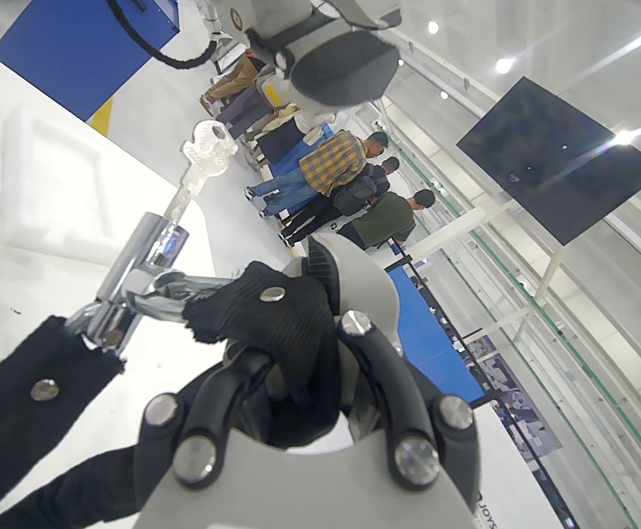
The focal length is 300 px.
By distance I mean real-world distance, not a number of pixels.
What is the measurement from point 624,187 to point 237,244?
3088mm

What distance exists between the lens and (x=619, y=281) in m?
3.461

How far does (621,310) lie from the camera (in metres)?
3.517

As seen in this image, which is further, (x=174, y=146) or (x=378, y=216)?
(x=378, y=216)

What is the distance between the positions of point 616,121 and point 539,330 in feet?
8.794

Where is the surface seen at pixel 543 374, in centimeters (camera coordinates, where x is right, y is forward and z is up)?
(306.7, 415.4, -149.2)

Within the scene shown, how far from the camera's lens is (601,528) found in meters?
3.565

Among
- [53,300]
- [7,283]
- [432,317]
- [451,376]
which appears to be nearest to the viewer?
[7,283]

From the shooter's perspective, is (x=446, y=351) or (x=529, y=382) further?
(x=529, y=382)

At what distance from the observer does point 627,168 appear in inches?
86.57

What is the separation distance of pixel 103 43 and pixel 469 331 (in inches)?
188.35

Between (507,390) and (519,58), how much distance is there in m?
4.256

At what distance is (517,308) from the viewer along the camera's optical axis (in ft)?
14.199

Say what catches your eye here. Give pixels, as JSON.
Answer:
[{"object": "silver key", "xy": [207, 151]}]

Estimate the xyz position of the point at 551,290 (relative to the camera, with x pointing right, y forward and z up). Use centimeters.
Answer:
(316.5, 412.0, -34.8)

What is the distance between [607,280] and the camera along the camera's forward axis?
3585 millimetres

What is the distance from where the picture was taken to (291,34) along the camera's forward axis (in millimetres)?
151

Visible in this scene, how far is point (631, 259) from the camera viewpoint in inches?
128.76
